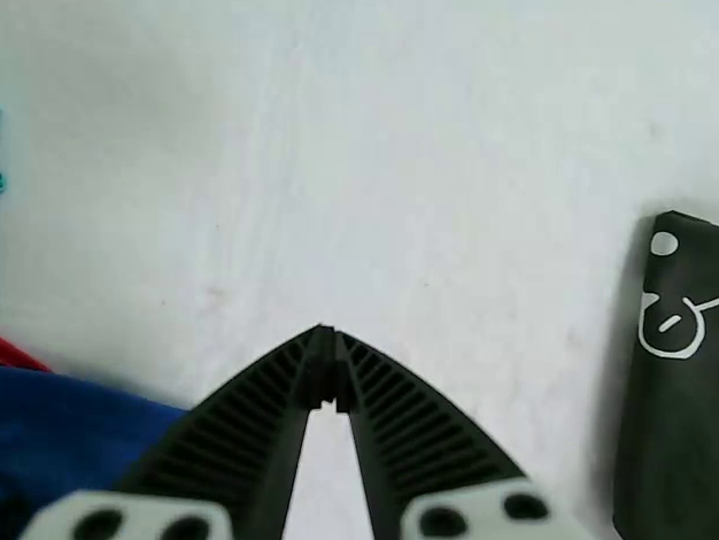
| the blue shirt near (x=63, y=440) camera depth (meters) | 0.22 |
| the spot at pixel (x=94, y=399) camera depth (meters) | 0.22 |
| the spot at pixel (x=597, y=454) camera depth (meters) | 0.24 |
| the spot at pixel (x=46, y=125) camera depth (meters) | 0.21 |
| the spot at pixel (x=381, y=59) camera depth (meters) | 0.21 |
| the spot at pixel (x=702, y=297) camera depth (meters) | 0.21 |
